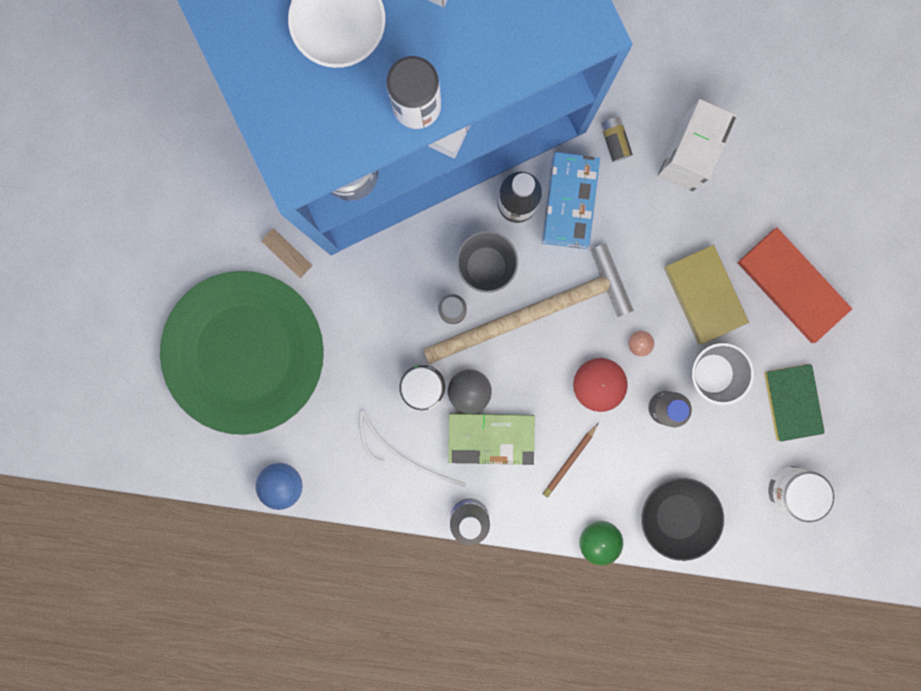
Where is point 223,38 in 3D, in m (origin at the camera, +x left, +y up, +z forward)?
(0.260, 0.337, 1.578)

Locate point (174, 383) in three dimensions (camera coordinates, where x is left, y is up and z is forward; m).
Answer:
(0.429, -0.057, 2.158)

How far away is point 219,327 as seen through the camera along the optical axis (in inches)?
85.50

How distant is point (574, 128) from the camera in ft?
7.082

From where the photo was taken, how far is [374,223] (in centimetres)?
216.1

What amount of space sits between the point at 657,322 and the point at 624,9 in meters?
0.478

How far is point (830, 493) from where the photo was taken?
2.061 meters

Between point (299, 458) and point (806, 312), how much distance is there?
0.792 m

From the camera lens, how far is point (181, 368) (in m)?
2.163

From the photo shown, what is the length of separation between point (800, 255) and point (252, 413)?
0.855 metres

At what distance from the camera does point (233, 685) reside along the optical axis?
9.811ft

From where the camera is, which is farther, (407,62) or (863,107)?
(863,107)

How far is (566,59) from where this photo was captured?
62.10 inches

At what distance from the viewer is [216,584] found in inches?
117.84

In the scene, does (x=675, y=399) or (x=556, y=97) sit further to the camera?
(x=675, y=399)

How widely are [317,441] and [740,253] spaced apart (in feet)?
2.302

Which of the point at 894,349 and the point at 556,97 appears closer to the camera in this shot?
the point at 556,97

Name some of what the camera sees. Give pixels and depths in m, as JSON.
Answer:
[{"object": "bottle", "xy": [452, 309], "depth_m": 2.062}, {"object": "sponge", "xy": [794, 402], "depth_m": 2.148}]
